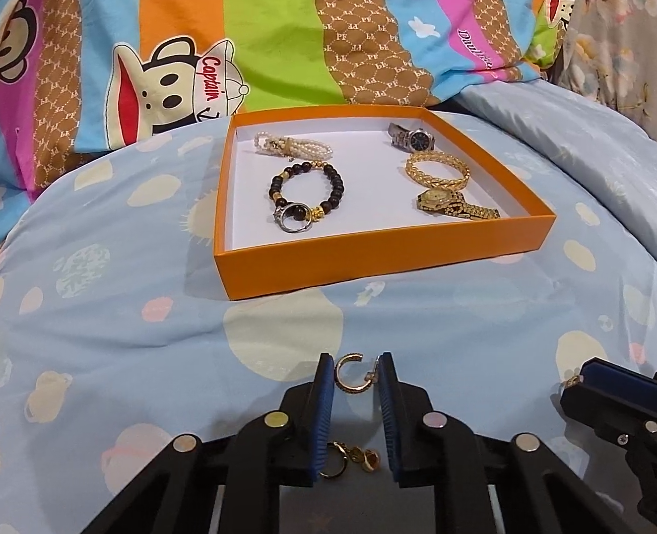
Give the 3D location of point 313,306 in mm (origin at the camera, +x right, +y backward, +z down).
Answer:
(-7, -144, 19)

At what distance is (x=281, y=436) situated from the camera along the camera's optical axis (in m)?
0.071

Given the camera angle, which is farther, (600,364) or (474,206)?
(474,206)

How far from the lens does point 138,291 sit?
0.497 feet

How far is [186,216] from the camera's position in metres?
0.197

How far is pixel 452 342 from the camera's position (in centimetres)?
13.4

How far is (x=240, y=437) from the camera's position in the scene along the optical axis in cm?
6.9

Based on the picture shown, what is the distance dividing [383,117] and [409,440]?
1.015ft

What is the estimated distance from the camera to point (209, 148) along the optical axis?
0.887 feet

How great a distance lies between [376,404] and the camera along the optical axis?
11.5cm

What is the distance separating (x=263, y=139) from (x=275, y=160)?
0.027 m

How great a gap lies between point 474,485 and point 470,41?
0.723 meters

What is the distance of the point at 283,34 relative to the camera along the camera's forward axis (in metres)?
0.353

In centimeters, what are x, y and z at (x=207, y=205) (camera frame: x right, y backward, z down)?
(-8.7, -20.4, -4.4)

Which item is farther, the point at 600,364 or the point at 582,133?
the point at 582,133

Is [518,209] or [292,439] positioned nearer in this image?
[292,439]

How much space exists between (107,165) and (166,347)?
26.3 centimetres
